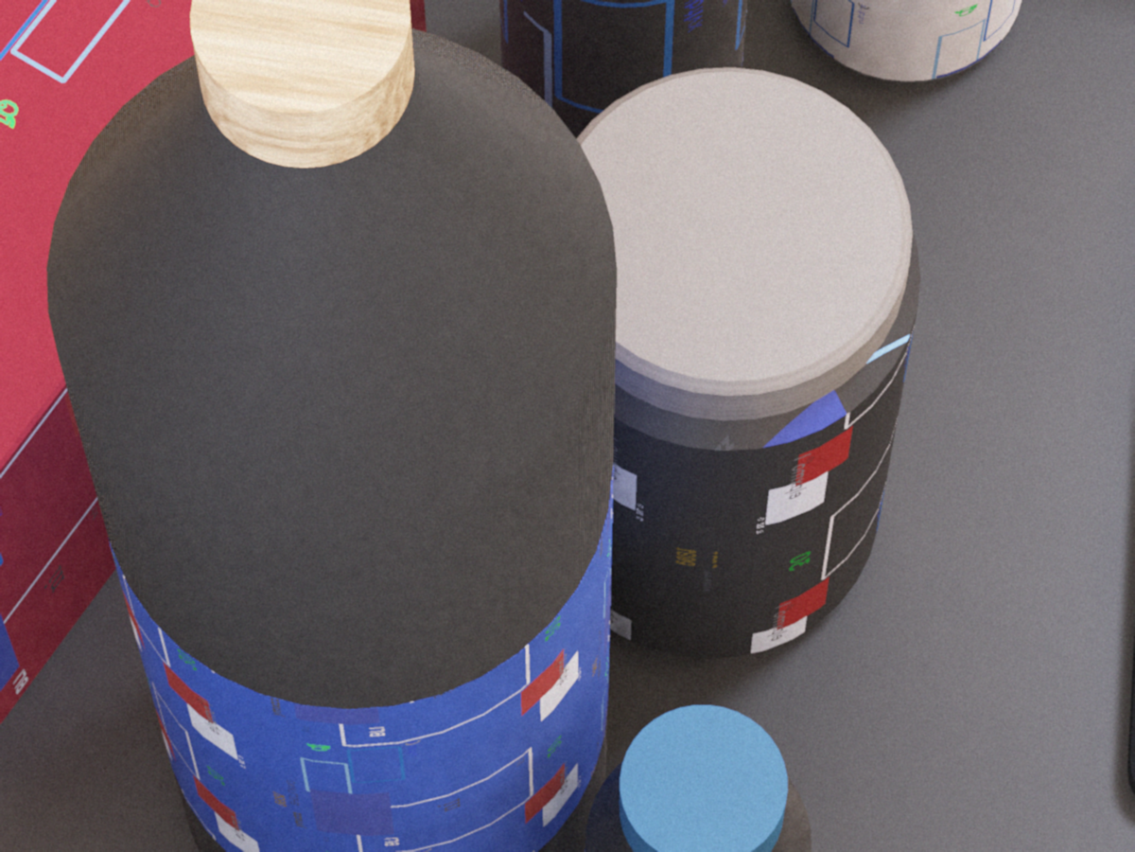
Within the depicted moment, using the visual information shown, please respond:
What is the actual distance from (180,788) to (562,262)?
0.740ft

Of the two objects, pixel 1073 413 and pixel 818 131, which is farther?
pixel 1073 413

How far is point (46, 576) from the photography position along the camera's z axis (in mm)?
815

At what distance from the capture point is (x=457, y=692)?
0.679 meters

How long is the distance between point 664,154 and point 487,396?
0.152 meters

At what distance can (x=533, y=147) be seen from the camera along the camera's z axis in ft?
1.992

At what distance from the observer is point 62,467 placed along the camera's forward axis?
78.9cm

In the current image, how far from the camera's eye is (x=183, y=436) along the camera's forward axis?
23.61 inches

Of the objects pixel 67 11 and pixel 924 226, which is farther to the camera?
pixel 924 226

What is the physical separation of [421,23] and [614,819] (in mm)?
191

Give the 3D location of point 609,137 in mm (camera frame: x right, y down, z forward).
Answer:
(8, -53, 742)

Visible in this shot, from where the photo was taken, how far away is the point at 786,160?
2.429ft

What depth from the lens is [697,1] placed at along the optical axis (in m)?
0.822

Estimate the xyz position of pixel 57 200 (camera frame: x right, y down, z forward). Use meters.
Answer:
(-0.099, -0.044, 0.781)

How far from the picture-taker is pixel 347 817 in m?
0.728

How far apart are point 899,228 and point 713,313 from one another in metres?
0.038

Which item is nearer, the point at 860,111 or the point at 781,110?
the point at 781,110

